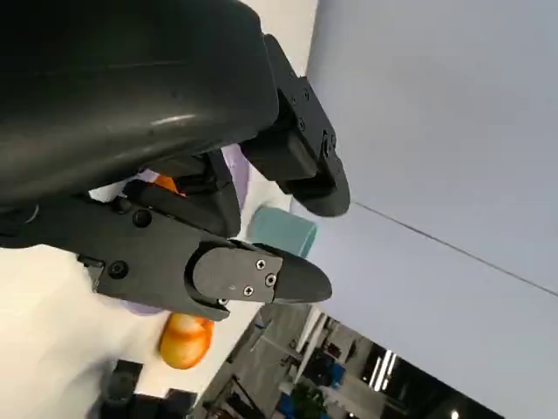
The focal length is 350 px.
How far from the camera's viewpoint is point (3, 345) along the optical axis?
22.0cm

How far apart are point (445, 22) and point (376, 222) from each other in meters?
0.321

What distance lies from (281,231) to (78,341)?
0.305m

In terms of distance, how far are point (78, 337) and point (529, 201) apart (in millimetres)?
534

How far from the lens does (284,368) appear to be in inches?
196.93

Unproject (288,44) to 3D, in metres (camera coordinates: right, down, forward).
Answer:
(0.006, -0.212, 0.433)

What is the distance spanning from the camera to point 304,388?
4.482 metres

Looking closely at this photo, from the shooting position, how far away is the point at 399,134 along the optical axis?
19.56 inches

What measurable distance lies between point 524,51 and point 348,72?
0.678 ft

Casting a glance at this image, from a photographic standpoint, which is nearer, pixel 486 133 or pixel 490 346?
pixel 486 133

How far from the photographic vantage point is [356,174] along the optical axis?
577mm

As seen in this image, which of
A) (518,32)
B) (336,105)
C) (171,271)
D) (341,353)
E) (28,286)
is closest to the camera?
(171,271)

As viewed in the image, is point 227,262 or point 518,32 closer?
point 227,262

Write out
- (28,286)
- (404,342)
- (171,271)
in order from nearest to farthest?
(171,271), (28,286), (404,342)

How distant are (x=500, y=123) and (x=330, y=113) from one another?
23.2 cm

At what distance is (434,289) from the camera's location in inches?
24.32

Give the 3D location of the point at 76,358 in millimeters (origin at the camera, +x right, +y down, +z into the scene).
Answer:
(-177, 126, 290)

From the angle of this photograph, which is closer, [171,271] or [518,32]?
[171,271]

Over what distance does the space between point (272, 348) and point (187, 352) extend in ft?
12.686

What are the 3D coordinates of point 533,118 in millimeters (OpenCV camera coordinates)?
(290, -108, 395)

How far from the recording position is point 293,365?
4.859 metres

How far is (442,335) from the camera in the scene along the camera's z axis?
67.0 centimetres

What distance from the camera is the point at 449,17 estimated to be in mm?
386
